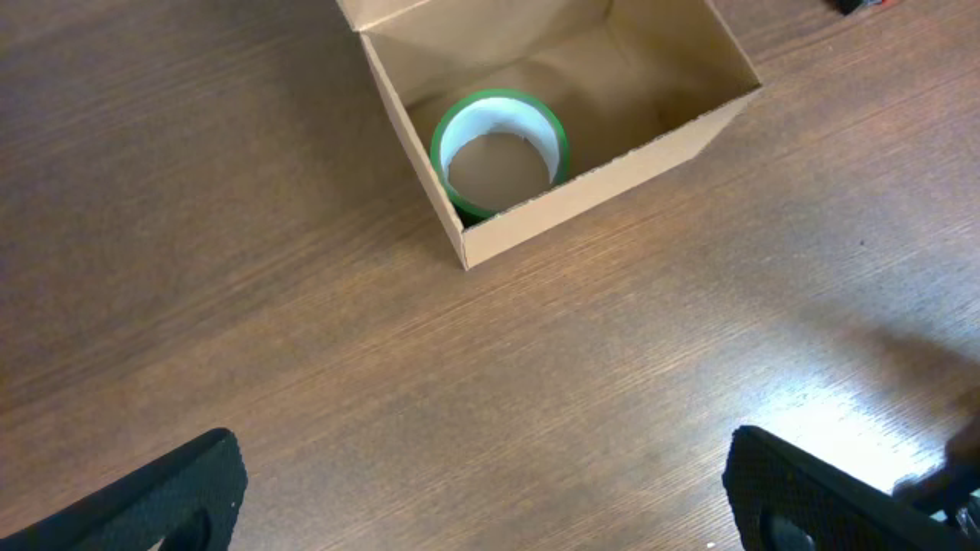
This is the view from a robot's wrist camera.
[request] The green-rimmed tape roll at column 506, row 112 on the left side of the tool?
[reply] No.
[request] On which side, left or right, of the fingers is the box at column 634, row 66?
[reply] Right.
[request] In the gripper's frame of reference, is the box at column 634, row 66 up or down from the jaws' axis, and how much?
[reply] 2 inches up.
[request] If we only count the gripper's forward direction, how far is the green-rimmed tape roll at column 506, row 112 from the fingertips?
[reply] 12 inches.
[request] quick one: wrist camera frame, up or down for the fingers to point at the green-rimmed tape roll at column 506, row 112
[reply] Up.
